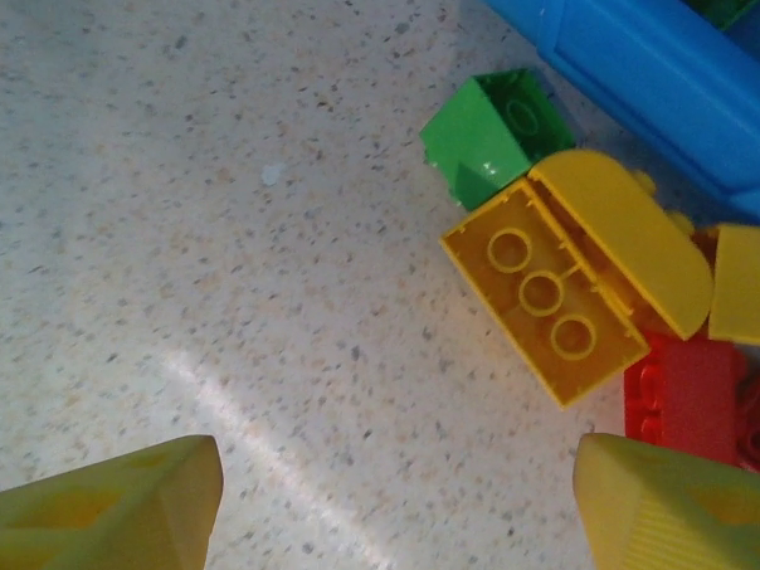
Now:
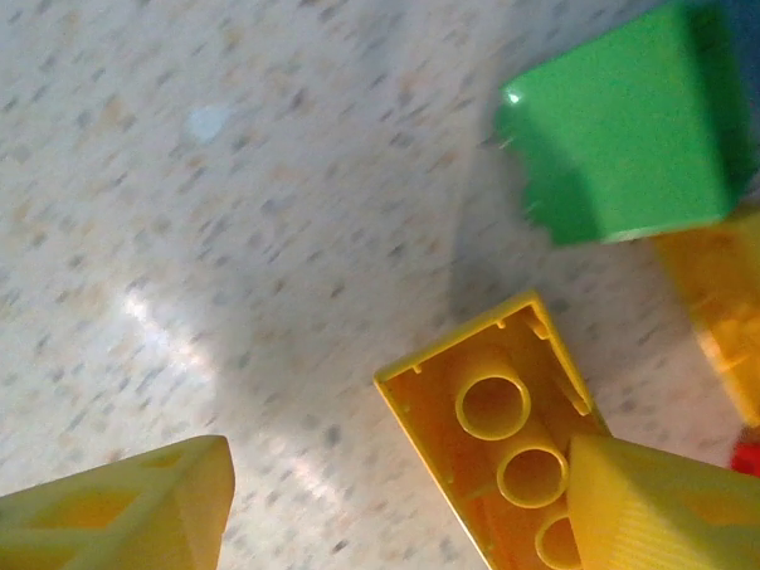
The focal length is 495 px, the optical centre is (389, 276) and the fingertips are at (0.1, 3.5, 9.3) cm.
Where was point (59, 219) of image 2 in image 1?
[195, 237]
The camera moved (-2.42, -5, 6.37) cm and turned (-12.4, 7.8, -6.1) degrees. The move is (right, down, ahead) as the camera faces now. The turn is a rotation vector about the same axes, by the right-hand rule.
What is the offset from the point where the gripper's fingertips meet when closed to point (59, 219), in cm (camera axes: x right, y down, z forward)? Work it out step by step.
Same point in image 1: (195, 237)
Lens distortion: small
Without the rotation = (195, 237) rotated by (12.4, -7.8, 6.1) degrees = (112, 92)
Parallax in y = 92 - 219 = -127 px
Pixels from centre = 92 - 276 = -184 px
Depth = (focal length * move down - pixels from centre * move ahead) / parallax = (495 * (-5) - (-184) * 6.37) / (-127) = (-2475 - (-1172.08)) / (-127) = -1302.92 / (-127) = 10.3 cm
Right of the camera = (x - centre x) * depth / focal length = (59 - 389) * 10.3 / 495 = -6.9 cm
Down from the camera = (y - centre y) * depth / focal length = (219 - 276) * 10.3 / 495 = -1.2 cm
Offset = (right, down, depth) - fingertips = (-6.9, -1.2, 10.3) - (0.1, 3.5, 9.3) = (-7.0, -4.7, 1.0) cm
Between the fingers? no
